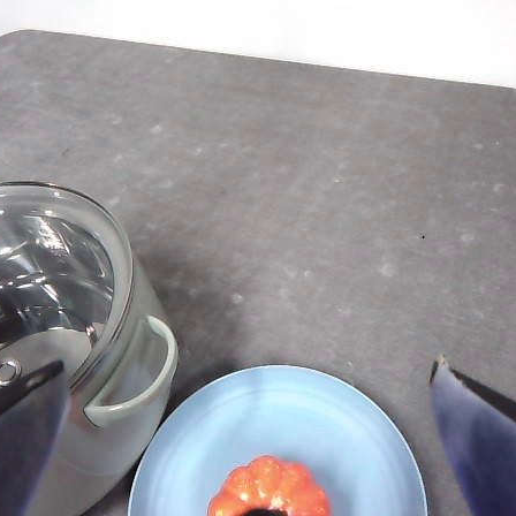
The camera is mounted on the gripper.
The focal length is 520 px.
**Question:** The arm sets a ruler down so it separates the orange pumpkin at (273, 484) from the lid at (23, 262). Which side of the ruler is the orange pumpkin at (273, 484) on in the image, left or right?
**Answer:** right

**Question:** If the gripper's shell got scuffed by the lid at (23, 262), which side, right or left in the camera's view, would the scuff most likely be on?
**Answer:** left

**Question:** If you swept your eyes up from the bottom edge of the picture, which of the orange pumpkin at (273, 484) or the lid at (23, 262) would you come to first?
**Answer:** the orange pumpkin

